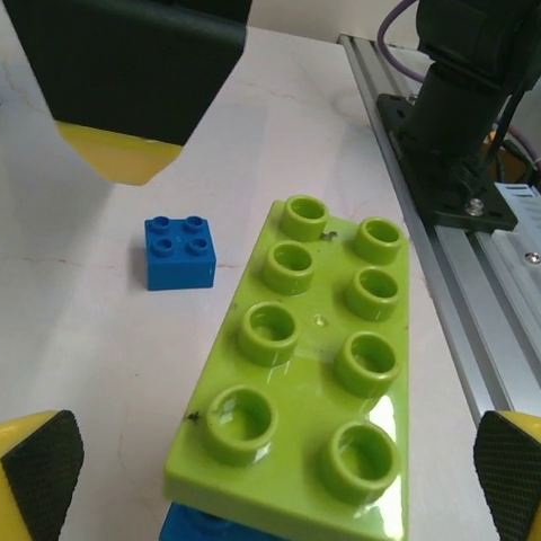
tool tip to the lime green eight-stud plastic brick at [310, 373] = 3 cm
